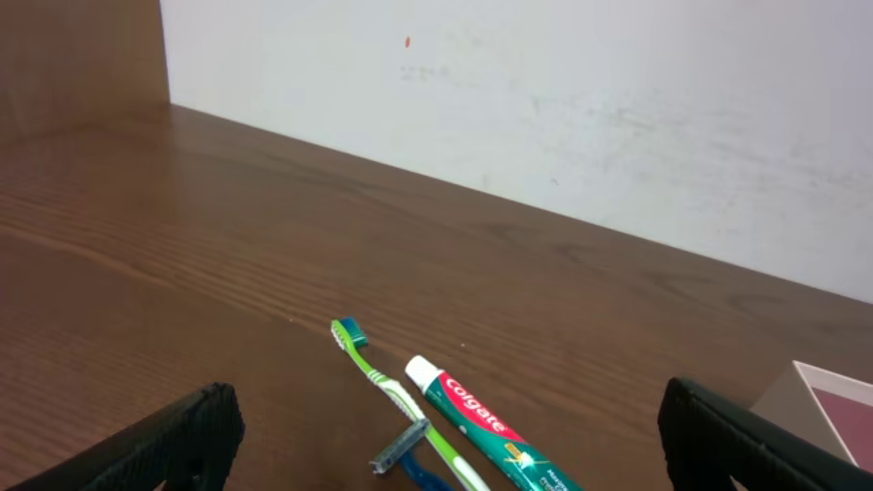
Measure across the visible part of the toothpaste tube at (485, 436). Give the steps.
Actual size ≈ 2.1 cm
Endpoints: (477, 446), (499, 420)
Apparent size = √((499 − 477)² + (446 − 420)²) = 34 px
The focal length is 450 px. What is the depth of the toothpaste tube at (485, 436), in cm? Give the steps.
Distance from the camera = focal length × actual size / apparent size = 450 × 2.1 / 34 = 27.8 cm
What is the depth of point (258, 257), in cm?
40.2
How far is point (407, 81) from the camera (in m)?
0.578
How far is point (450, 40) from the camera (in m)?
0.543
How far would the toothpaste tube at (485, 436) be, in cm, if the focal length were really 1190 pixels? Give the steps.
Distance from the camera = focal length × actual size / apparent size = 1190 × 2.1 / 34 = 73.5 cm
